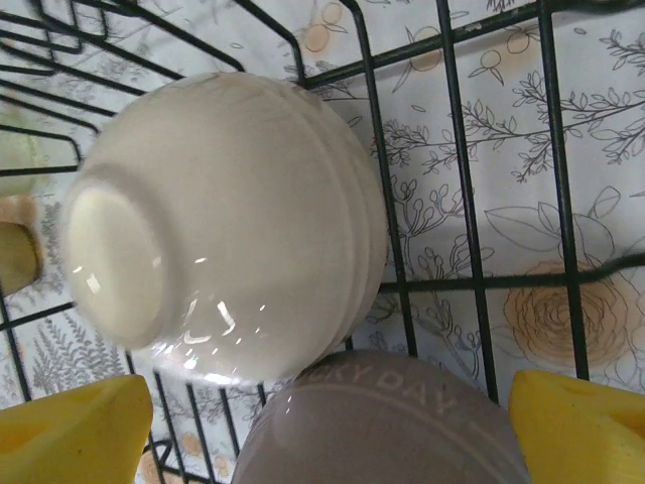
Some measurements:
(1) I need the distance between the fingertips and the brown cup at 18,246. (in cm)
Solution: About 31.1 centimeters.
